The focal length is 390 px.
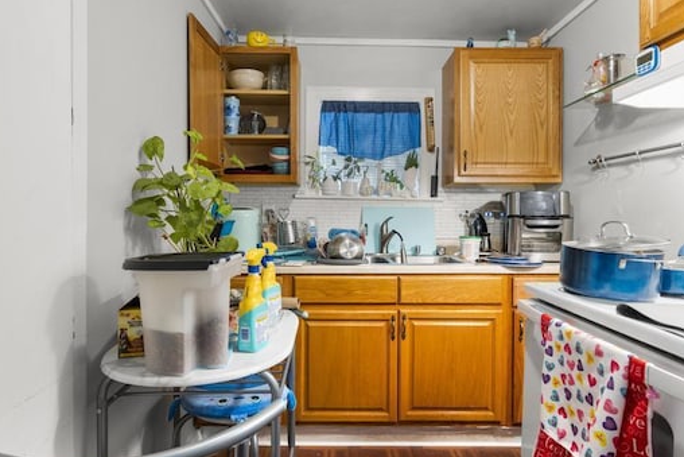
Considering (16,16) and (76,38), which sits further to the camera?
(76,38)

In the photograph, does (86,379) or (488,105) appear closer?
(86,379)

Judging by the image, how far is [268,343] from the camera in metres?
1.23

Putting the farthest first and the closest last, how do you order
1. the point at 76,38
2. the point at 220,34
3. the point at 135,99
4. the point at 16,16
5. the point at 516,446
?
the point at 220,34 → the point at 516,446 → the point at 135,99 → the point at 76,38 → the point at 16,16

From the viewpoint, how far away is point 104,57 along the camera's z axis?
50.2 inches

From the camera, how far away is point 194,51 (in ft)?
6.55

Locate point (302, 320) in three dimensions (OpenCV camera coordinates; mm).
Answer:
(-219, 509, 2181)

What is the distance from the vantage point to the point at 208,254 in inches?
43.3

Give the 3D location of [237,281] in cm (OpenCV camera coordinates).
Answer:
(-57, 29, 214)

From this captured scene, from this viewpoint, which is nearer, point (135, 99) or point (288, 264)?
point (135, 99)

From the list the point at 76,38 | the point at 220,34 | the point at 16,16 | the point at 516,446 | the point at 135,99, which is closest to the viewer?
the point at 16,16

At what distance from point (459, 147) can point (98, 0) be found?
6.47 feet

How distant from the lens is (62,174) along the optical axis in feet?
3.58

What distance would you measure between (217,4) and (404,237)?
1.91 meters

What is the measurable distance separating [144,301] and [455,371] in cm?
171

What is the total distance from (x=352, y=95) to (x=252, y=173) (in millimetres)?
929

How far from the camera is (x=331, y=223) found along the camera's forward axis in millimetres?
2790

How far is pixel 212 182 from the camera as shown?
134cm

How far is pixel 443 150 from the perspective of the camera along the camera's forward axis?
275 cm

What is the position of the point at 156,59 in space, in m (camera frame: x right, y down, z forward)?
(-0.79, -0.72, 1.65)

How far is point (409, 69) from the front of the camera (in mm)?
2770

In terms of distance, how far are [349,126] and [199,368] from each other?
2111mm

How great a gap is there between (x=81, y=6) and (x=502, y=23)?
2.37 m
